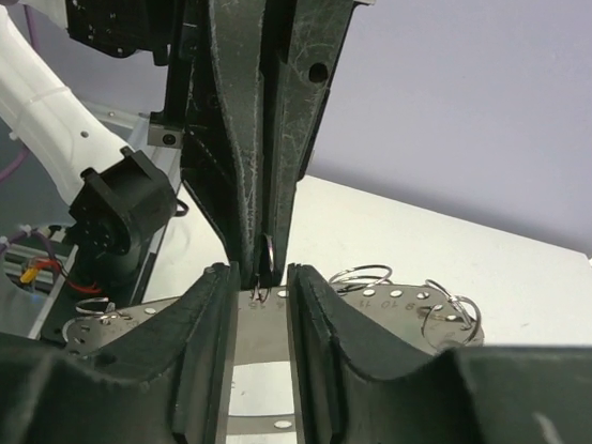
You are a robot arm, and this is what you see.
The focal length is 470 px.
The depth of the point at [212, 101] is 18 cm.
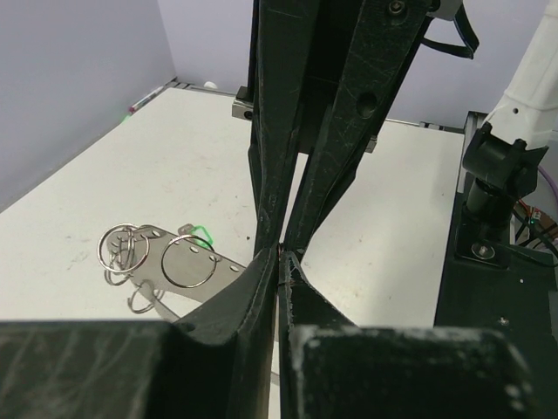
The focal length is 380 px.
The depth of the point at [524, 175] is 46 cm.
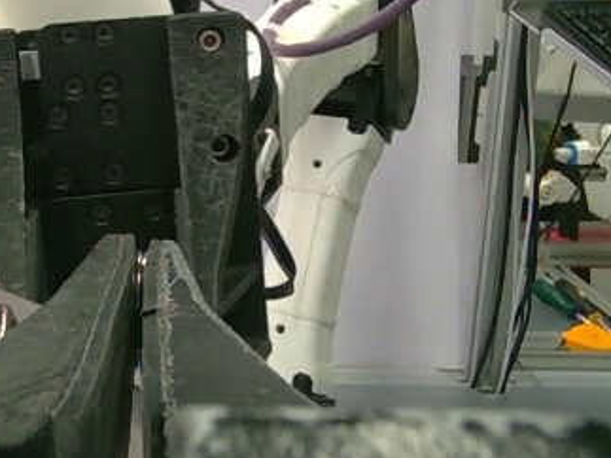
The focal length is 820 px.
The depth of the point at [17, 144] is 21 cm.
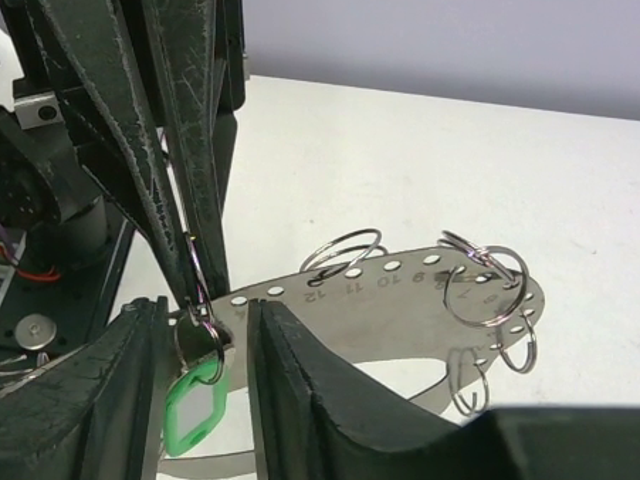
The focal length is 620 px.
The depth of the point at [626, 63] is 68 cm.
